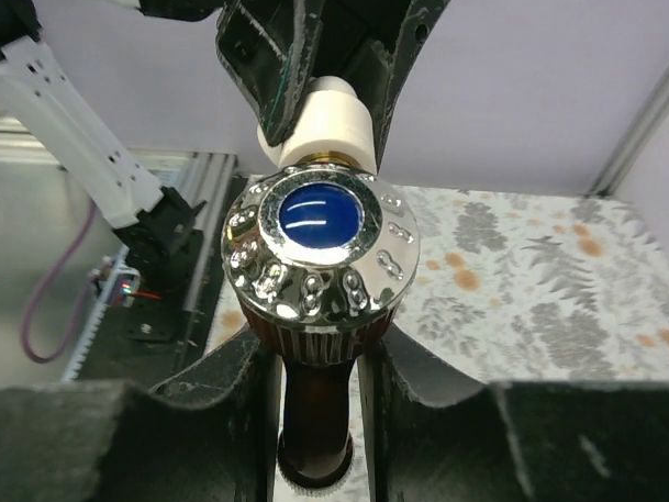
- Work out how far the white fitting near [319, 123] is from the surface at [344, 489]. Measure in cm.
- approx. 41.6 cm
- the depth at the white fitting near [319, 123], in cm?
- approx. 15.7 cm
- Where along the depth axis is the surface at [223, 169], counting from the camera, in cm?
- approx. 79.3 cm
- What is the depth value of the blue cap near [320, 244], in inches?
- approx. 3.0 in
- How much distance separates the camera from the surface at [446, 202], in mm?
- approx. 769 mm
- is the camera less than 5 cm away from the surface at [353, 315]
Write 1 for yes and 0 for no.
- 0
